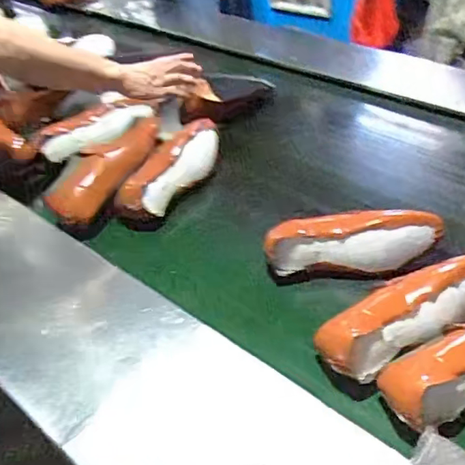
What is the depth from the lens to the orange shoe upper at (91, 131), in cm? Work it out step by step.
Edges: (42, 154), (152, 108)
Real size parallel to the image plane: about 24.7 cm
Apparent size = sqrt((152 - 42)^2 + (154 - 108)^2) = 119 px
Focal length: about 530 px
Depth = focal length * real size / apparent size = 530 * 24.7 / 119 = 110.0 cm
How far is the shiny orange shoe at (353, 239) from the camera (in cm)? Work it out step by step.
Edges: (263, 241), (442, 236)
Real size parallel to the image plane: about 27.5 cm
Apparent size = sqrt((442 - 263)^2 + (241 - 236)^2) = 179 px
Depth = focal length * real size / apparent size = 530 * 27.5 / 179 = 81.4 cm
